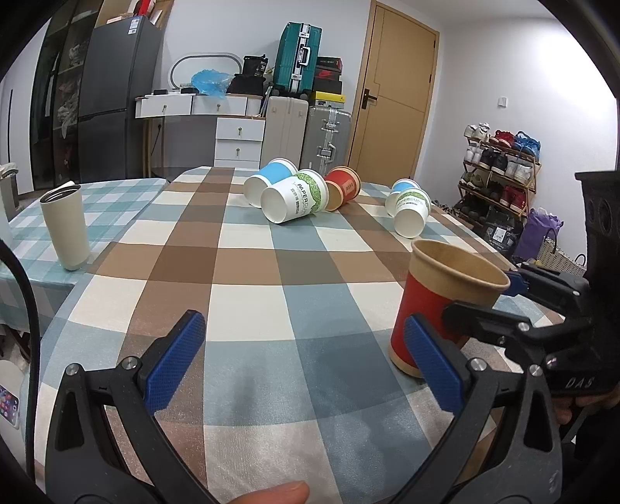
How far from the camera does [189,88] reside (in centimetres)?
163.3

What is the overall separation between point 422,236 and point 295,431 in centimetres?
41.7

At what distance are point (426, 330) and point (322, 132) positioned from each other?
2.177 metres

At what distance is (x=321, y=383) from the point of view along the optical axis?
14.9 centimetres

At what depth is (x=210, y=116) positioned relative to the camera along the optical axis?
74.39 inches

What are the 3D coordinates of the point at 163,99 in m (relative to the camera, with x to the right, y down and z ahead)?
(-1.173, -1.217, 1.457)

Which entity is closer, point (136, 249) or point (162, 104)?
point (136, 249)

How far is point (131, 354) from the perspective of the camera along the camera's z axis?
0.129 m

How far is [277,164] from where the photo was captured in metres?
0.430

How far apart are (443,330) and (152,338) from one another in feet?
0.681

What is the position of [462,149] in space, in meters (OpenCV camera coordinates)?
(1.812, -1.101, 2.127)

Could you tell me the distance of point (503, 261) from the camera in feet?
1.322

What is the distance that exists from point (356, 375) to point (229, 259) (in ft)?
0.601

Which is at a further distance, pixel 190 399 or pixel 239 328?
pixel 239 328

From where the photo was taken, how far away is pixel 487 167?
1665mm

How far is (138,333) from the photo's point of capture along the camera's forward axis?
0.149 m

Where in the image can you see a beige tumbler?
(66, 227)

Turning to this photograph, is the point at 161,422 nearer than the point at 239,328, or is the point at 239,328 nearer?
the point at 161,422
